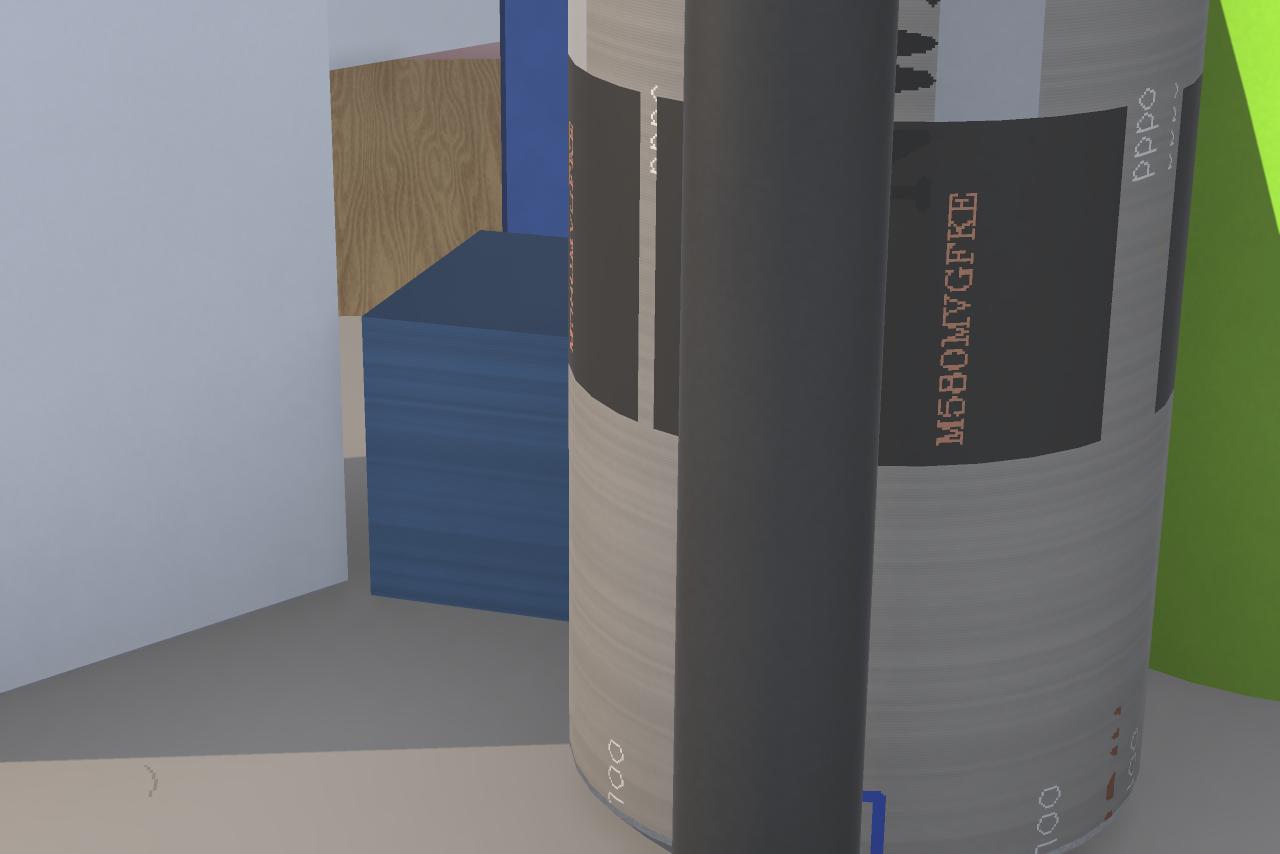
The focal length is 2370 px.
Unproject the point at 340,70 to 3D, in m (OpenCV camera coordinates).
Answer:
(-0.570, -0.678, 4.504)

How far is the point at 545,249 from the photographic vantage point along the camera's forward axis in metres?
0.34

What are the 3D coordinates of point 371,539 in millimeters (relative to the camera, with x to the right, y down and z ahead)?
(-36, 15, 322)

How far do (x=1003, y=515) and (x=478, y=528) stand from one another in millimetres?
100

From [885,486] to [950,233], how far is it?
0.085 feet

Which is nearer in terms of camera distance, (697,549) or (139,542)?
(697,549)

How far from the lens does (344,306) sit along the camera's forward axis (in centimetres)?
308.3

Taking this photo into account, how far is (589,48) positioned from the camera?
0.24 metres

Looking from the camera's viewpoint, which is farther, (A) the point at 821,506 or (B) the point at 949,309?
(B) the point at 949,309

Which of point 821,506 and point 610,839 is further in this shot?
point 610,839

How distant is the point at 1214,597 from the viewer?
296 millimetres

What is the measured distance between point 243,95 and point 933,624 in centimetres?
11.6

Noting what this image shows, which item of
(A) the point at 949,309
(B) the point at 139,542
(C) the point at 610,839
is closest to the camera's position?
(A) the point at 949,309

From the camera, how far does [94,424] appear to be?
293 millimetres

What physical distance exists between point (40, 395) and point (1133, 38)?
0.455 ft

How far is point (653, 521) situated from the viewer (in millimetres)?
243

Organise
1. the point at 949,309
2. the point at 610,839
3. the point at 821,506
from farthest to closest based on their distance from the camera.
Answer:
the point at 610,839, the point at 949,309, the point at 821,506

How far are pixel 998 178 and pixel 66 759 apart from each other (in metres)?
0.13

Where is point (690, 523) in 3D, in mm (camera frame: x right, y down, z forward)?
(4, 8, 206)

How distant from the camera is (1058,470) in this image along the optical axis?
9.26 inches

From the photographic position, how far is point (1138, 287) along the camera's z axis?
0.23m

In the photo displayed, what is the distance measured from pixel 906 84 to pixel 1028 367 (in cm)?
3.1

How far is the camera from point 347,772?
277 mm
